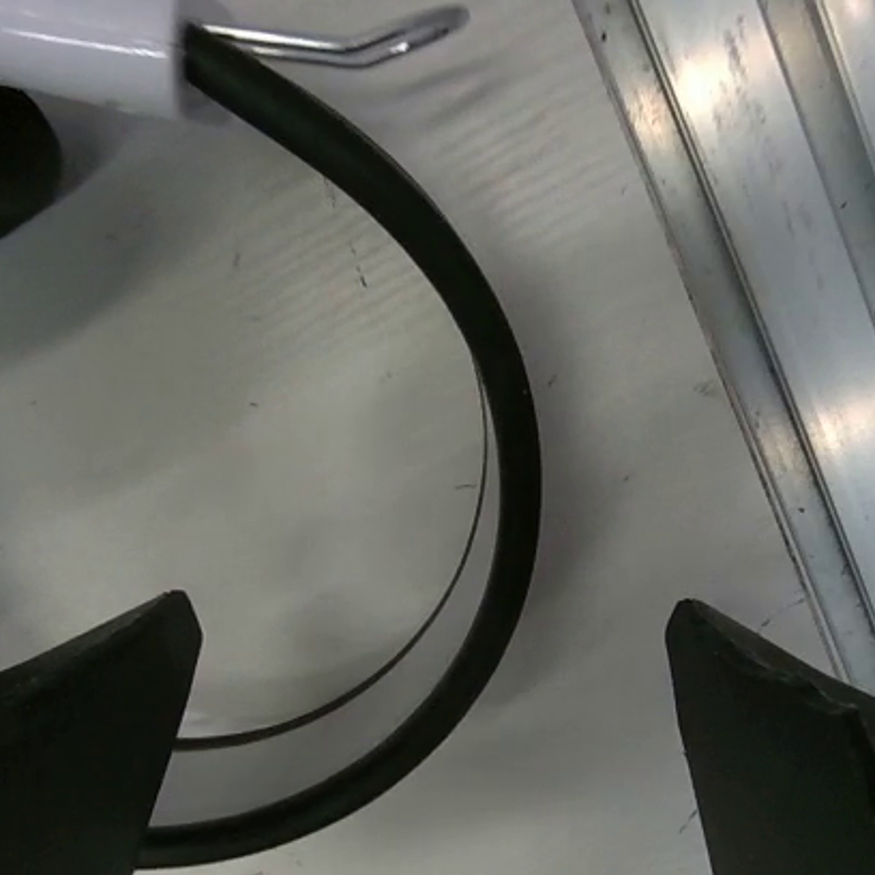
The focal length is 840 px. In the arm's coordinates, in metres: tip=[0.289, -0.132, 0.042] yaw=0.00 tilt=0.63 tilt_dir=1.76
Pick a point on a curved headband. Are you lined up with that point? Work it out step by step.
Curved headband: pixel (509, 429)
Going straight down, the gripper lands at: (454, 570)
Offset right in the picture ~ 0.014 m
Offset up in the picture ~ 0.034 m
Picture right, in the arm's axes = (cos(yaw), sin(yaw)) = (cos(0.00), sin(0.00)) = (1.000, 0.000)
Picture up, in the arm's axes = (-sin(yaw), cos(yaw)) = (0.000, 1.000)
Move = offset right * picture right + offset up * picture up = 0.014 * (1.000, 0.000) + 0.034 * (0.000, 1.000) = (0.014, 0.034) m
Target = tip + move = (0.289, -0.132) + (0.014, 0.034) = (0.303, -0.098) m
Length of the move = sqrt(0.014**2 + 0.034**2) = 0.037 m
Lined up (within 0.02 m)? 0.037 >= 0.02, so no
